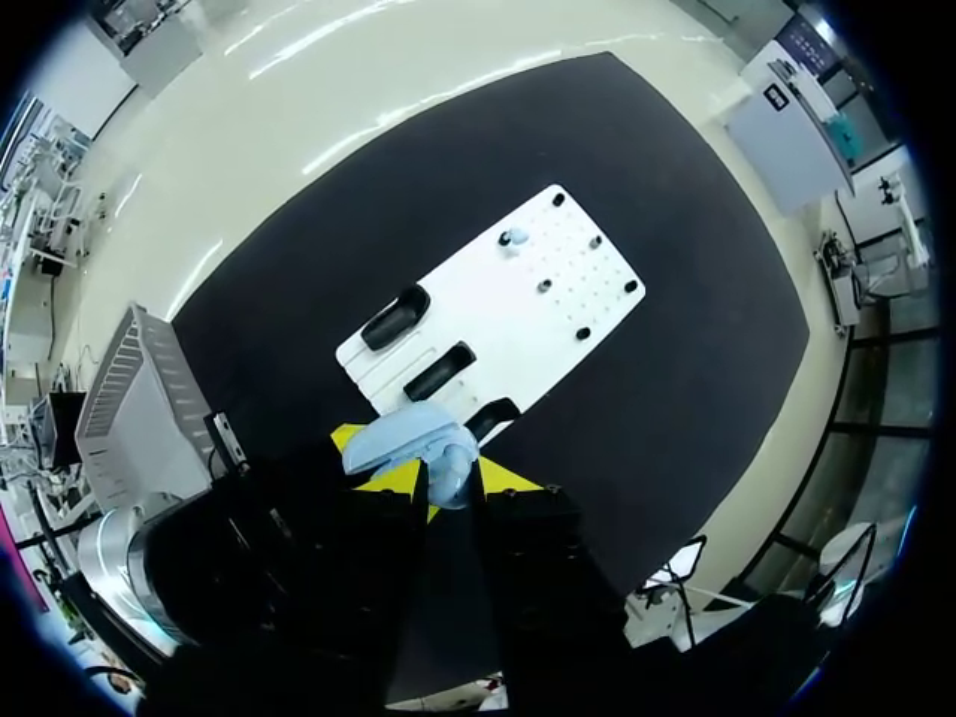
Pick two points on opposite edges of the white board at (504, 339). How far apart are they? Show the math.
Actual size ≈ 15.7 cm
Opposite edges: (444, 262), (545, 392)
Size in the image = √((545 - 444)² + (392 - 262)²) = 165 px
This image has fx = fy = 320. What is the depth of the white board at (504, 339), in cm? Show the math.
Distance = focal length · actual size / size in the image = 320 · 15.7 / 165 = 30.4 cm
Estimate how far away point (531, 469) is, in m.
0.29
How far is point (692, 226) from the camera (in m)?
0.32
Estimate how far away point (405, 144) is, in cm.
31.1
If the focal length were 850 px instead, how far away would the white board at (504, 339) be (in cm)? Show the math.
Distance = focal length · actual size / size in the image = 850 · 15.7 / 165 = 80.9 cm
